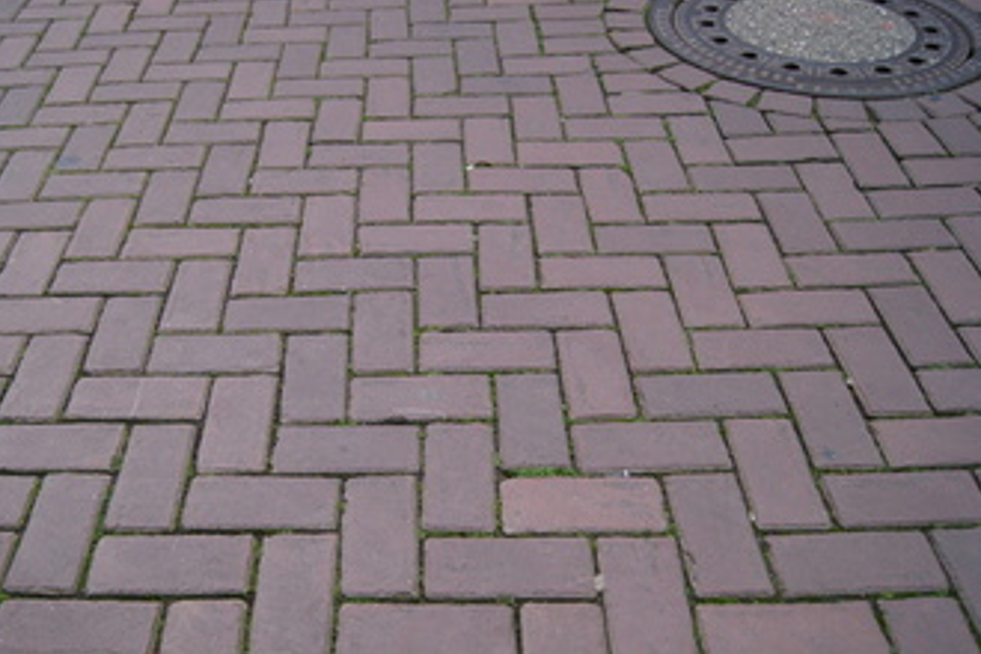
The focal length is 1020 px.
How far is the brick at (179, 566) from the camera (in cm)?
128.0
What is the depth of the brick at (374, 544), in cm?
130.3
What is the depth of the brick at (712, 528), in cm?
128.1
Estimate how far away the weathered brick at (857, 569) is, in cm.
124.8
